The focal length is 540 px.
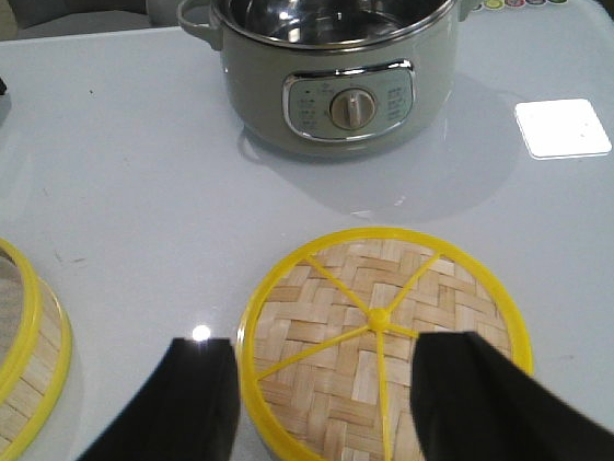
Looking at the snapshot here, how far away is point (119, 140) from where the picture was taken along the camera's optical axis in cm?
61.7

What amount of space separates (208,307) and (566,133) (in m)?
0.409

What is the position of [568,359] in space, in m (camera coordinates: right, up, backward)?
(0.200, -0.099, -0.415)

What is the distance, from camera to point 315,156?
577mm

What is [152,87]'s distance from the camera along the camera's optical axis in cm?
67.7

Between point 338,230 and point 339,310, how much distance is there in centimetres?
11.4

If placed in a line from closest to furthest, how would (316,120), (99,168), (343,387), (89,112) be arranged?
(343,387) < (316,120) < (99,168) < (89,112)

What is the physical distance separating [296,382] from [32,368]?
0.623 ft

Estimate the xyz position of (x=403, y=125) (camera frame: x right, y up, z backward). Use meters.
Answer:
(0.093, 0.102, -0.522)

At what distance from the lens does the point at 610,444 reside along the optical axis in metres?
0.070

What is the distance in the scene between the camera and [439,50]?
1.629 feet

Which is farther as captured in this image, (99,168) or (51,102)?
(51,102)

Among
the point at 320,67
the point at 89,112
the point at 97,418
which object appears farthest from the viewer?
the point at 89,112

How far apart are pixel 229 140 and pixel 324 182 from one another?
12.7cm

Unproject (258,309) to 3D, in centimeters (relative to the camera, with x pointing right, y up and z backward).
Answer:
(-3.9, -6.4, -44.0)

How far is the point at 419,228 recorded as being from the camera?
1.659ft

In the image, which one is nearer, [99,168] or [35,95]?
[99,168]

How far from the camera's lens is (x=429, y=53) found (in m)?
0.486

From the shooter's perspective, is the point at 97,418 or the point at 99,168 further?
the point at 99,168

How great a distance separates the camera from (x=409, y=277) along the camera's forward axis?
433 mm

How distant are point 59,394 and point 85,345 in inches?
1.70

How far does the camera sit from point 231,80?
21.13 inches

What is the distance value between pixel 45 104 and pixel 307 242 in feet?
1.301
